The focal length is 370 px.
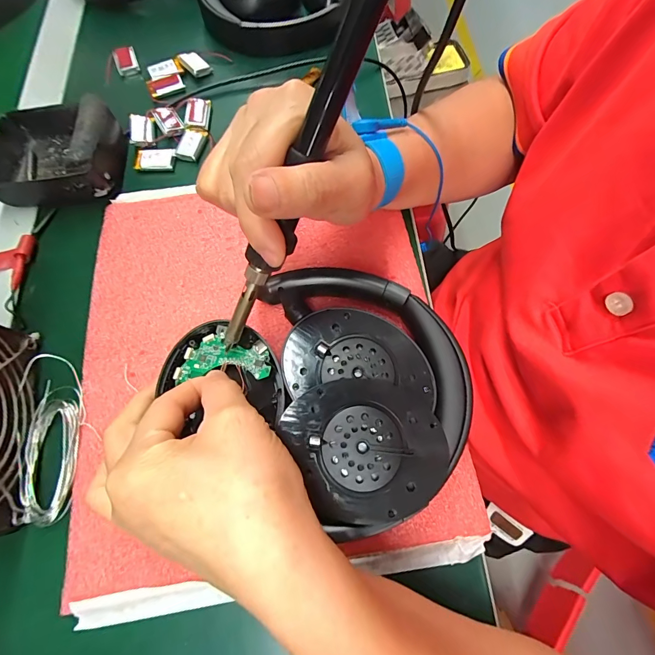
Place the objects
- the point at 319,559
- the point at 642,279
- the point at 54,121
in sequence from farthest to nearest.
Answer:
the point at 54,121 → the point at 642,279 → the point at 319,559

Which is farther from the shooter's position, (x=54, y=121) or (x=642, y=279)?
(x=54, y=121)

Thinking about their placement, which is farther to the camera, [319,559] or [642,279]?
[642,279]

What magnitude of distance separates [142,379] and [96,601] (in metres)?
0.119

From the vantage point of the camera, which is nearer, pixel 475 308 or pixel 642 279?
pixel 642 279

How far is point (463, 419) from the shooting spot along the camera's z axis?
0.654 feet

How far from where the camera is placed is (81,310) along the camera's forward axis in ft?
0.903

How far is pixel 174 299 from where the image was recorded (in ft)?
0.851

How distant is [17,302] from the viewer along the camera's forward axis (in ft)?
0.880

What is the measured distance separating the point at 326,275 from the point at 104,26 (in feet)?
1.391

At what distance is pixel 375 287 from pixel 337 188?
0.089m

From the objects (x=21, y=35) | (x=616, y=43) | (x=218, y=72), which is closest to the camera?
(x=616, y=43)

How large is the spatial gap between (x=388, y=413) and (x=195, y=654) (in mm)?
162

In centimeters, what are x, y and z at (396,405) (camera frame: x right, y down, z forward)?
(3.7, 4.2, 19.8)

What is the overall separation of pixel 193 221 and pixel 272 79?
174 mm

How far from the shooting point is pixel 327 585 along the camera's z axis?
133 mm

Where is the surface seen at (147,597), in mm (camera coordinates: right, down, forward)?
(-96, 145, 203)

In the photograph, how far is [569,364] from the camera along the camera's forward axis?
0.206 metres

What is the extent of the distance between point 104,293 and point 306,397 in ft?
0.560

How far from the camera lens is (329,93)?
0.142m

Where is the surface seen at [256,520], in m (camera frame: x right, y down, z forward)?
(-0.026, 0.070, 0.136)

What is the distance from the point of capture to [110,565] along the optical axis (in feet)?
0.679

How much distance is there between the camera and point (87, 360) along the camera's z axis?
0.806ft
